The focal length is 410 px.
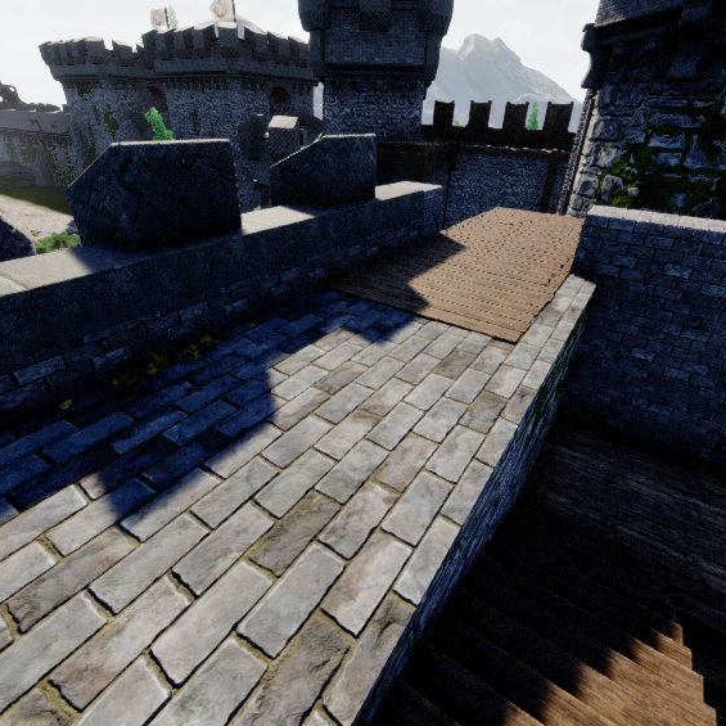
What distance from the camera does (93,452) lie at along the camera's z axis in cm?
329

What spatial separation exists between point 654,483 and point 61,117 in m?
75.0

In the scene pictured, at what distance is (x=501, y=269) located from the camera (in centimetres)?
712

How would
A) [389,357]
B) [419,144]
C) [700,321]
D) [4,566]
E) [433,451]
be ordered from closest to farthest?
[4,566] → [433,451] → [389,357] → [700,321] → [419,144]

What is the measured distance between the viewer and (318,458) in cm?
323

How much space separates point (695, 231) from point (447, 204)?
1856 cm

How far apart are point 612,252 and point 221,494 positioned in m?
6.85

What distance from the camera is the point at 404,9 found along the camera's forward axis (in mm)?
18007

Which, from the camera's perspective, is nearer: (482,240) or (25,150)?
(482,240)

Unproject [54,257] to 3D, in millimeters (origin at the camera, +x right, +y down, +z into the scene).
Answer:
(-2947, -1014, 3980)

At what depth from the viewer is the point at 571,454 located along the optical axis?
7328 mm

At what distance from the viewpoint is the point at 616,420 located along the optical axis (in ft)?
25.5

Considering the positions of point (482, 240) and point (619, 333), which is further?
point (482, 240)

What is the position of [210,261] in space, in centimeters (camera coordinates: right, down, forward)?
(-169, -113, 456)

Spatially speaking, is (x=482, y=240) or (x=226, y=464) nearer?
(x=226, y=464)

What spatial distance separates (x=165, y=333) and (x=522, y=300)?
474cm

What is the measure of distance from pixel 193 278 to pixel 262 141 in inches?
861

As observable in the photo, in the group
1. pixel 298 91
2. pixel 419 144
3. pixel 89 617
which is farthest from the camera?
pixel 298 91

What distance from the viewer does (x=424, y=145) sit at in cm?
1874

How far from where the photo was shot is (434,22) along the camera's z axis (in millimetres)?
17992

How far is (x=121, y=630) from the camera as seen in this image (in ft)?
7.23

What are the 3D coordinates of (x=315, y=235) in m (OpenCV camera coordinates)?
(-0.67, -1.82, 5.84)

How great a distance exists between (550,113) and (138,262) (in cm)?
2194
